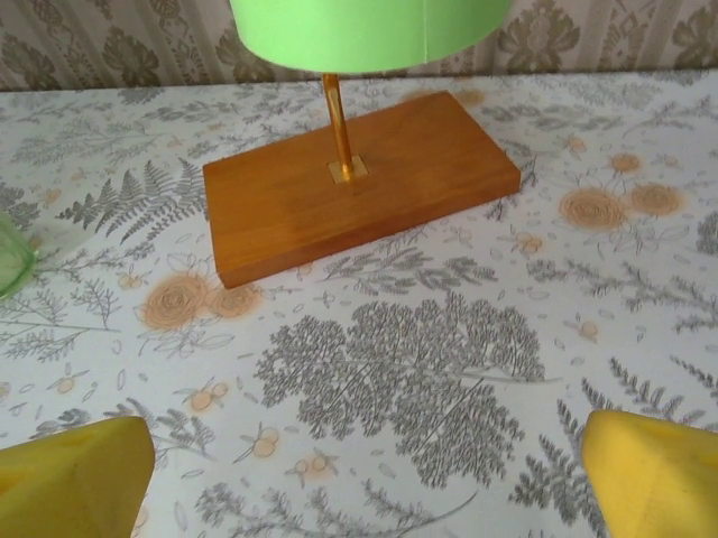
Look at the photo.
How far back from the lens is the point at (407, 100)?
Answer:
about 39.8 centimetres
Quick one: depth of the orange-brown base board at (355, 184)?
Answer:
about 30.9 centimetres
closer one? the point at (189, 332) / the point at (54, 147)
Answer:
the point at (189, 332)
